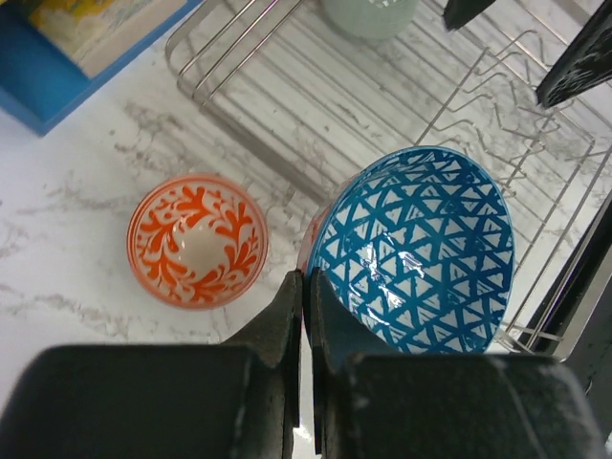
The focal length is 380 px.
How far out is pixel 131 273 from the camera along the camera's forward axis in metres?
0.354

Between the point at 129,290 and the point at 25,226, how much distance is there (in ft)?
0.365

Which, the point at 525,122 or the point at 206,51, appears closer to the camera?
the point at 206,51

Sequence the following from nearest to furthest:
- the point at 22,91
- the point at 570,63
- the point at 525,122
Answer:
the point at 570,63 < the point at 22,91 < the point at 525,122

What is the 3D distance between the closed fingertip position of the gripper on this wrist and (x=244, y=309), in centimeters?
23.6

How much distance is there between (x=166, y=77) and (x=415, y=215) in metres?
0.318

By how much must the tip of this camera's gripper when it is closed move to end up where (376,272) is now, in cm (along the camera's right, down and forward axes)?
(3.5, 0.3, 4.5)

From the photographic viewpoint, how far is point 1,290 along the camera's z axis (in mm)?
332

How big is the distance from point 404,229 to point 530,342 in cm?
30.7

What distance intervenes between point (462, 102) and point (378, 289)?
34.4 cm

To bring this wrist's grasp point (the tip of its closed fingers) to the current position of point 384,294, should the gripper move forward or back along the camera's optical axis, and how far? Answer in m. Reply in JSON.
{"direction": "forward", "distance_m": 0.045}

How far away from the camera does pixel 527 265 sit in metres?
0.432

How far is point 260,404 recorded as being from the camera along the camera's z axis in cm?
4.8

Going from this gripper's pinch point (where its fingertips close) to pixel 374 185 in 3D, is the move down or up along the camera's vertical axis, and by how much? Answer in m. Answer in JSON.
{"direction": "up", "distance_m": 0.041}

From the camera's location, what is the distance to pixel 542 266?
0.436 metres

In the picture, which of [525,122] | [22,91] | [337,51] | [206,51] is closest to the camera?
[22,91]

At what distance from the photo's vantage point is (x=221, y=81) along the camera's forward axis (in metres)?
0.396

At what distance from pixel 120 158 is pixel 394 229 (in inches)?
11.64

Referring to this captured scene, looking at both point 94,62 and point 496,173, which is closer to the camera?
point 94,62

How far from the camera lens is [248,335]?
8.5 cm

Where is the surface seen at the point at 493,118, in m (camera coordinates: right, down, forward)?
(0.221, -0.137, 0.451)

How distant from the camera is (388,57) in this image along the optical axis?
43.6 cm

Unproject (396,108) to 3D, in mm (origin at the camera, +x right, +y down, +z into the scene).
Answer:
(97, -140, 428)

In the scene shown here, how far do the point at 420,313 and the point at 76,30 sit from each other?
0.382 metres

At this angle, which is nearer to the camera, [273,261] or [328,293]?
[328,293]

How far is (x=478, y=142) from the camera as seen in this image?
44.2 cm

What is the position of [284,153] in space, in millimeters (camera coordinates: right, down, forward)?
(-28, -82, 397)
